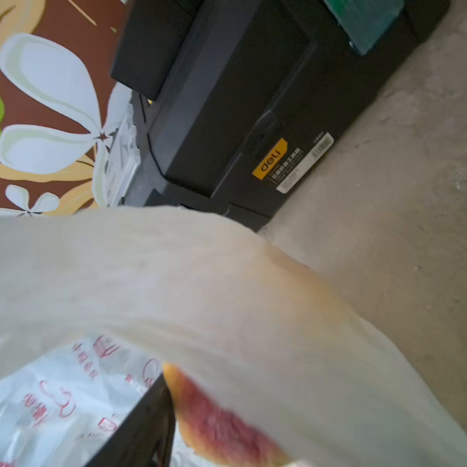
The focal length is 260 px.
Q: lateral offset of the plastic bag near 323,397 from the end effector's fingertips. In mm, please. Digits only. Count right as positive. +24
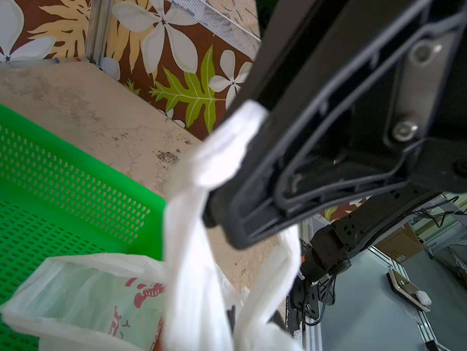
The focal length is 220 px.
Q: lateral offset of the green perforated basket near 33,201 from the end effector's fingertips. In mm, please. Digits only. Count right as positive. -309
